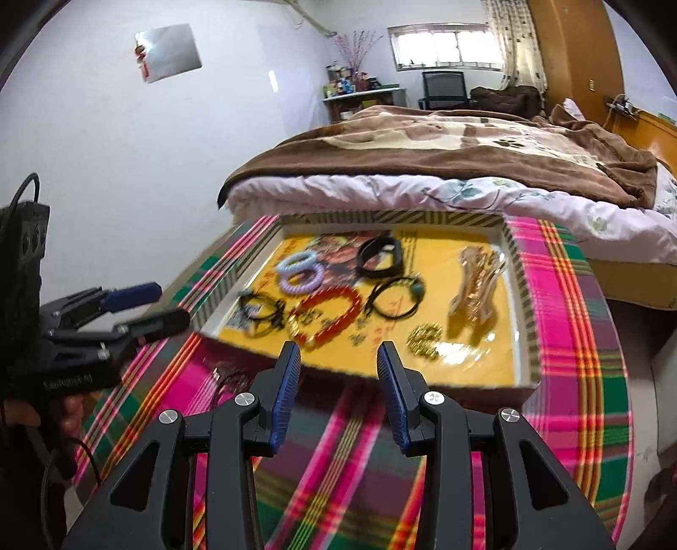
Point (421, 172) sits 24.4 inches from the camera.
Point (312, 240) sits 14.9 inches from the camera.
Point (221, 327) sits 11.1 inches from the camera.
